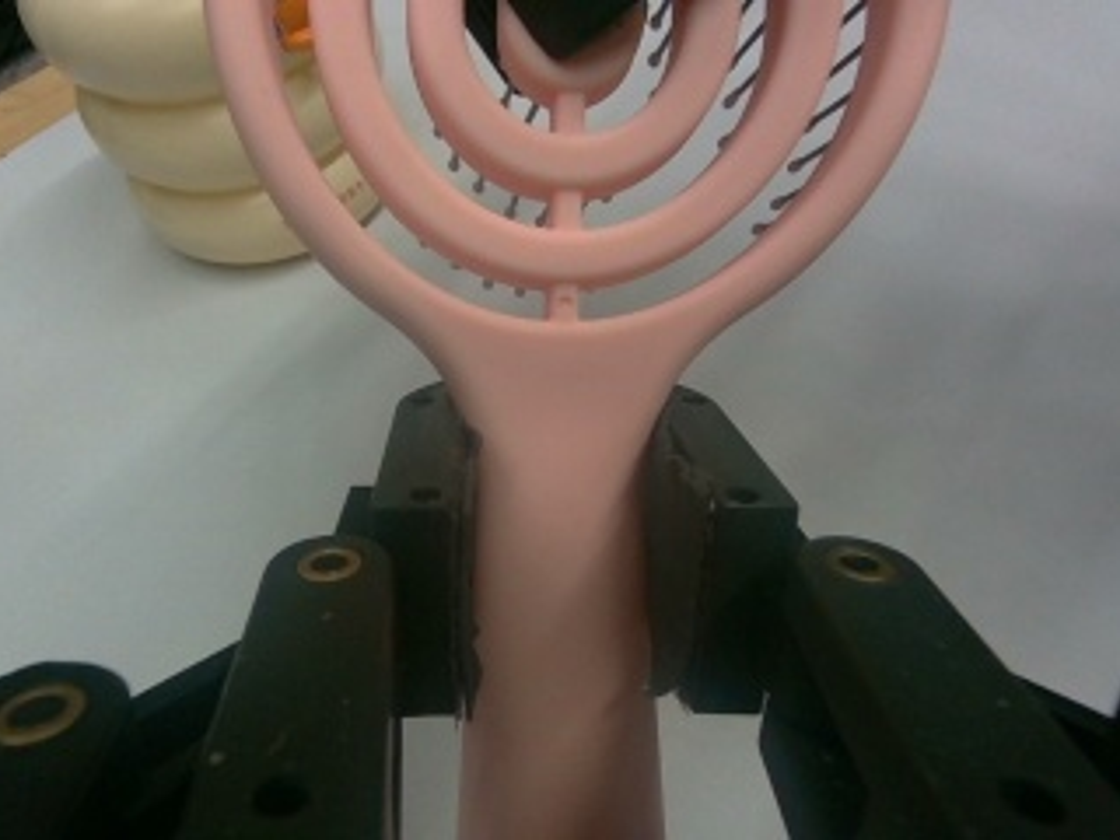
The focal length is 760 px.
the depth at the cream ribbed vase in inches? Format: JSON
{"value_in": 8.5}
